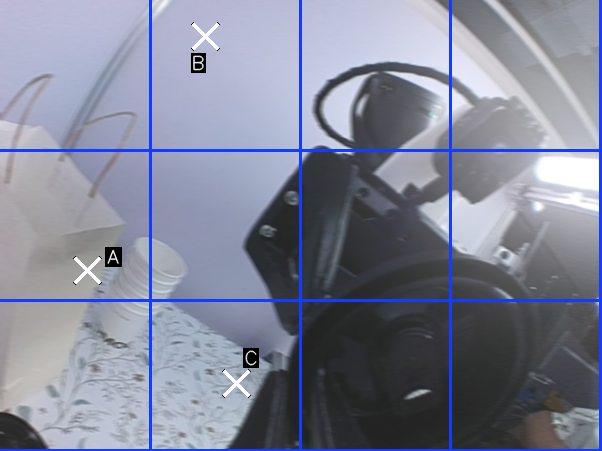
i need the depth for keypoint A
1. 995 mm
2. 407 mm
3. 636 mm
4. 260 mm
4
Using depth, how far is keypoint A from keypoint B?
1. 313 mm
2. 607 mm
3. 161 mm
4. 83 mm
2
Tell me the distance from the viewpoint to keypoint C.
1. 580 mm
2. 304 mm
1
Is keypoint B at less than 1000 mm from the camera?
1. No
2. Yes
2
